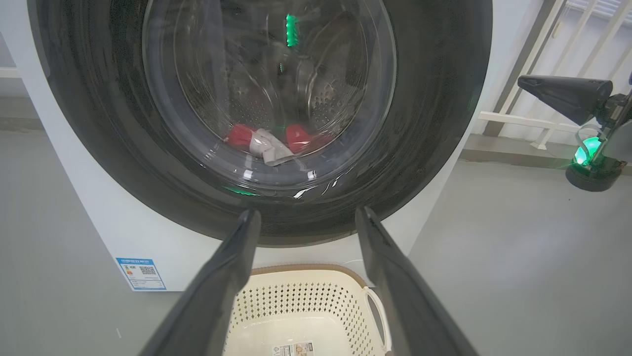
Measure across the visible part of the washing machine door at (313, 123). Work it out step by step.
Real size ~ 45.3 cm
Edge pixels: (69, 123), (468, 123)
Apparent size = 468 - 69 = 399 px
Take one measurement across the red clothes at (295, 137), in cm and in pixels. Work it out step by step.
Real size ~ 4.3 cm
Edge pixels: (286, 128), (304, 146)
Apparent size = sqrt((304 - 286)**2 + (146 - 128)**2) = 25 px
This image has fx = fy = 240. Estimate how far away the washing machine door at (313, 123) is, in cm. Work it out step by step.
Distance from the camera = focal length * real size / apparent size = 240 * 45.3 / 399 = 27.2 cm
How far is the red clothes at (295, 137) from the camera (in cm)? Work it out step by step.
Distance from the camera = focal length * real size / apparent size = 240 * 4.3 / 25 = 41.3 cm
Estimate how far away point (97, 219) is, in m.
0.37
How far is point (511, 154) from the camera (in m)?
1.25
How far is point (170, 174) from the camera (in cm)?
31.3
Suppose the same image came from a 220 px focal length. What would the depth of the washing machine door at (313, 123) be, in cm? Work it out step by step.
Distance from the camera = focal length * real size / apparent size = 220 * 45.3 / 399 = 25.0 cm
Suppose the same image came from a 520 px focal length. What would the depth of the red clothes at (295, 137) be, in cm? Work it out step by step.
Distance from the camera = focal length * real size / apparent size = 520 * 4.3 / 25 = 89.4 cm
